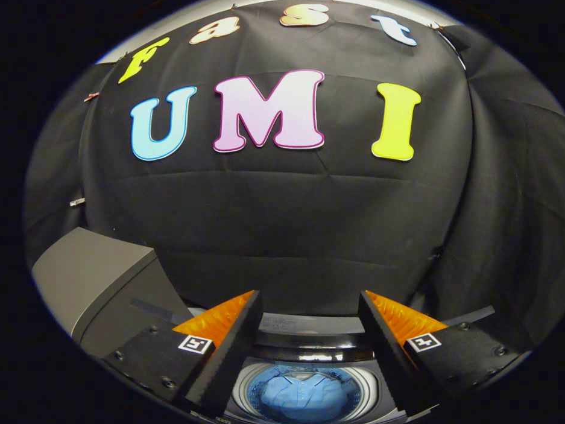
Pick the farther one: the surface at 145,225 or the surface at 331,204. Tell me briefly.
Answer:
The surface at 145,225 sits farther back.
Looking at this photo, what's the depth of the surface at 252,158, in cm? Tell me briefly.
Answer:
59.5 centimeters from the camera.
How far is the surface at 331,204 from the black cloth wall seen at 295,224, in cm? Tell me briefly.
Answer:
My estimate is 14.1 centimeters.
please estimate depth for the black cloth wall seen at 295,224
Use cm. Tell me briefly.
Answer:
That's 65.1 centimeters.
